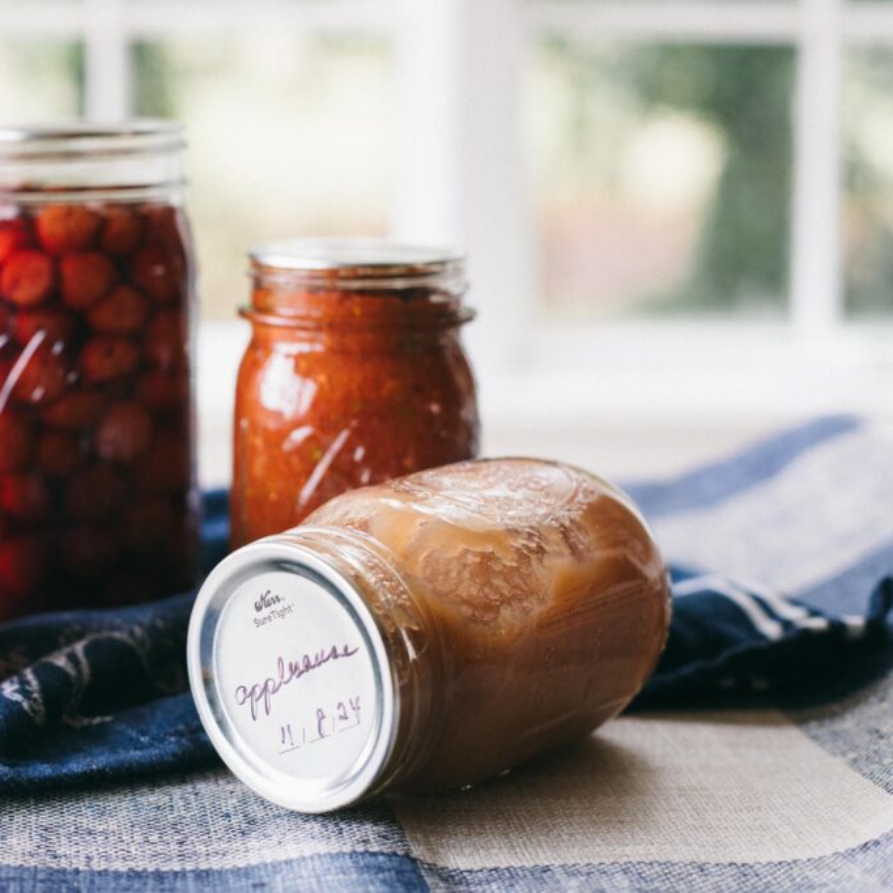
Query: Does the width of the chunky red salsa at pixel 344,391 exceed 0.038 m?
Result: yes
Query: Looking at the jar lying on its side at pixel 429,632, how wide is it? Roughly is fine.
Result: about 0.09 m
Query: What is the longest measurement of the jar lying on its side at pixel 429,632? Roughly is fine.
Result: about 0.14 m
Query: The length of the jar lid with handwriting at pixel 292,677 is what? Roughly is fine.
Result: about 0.08 m
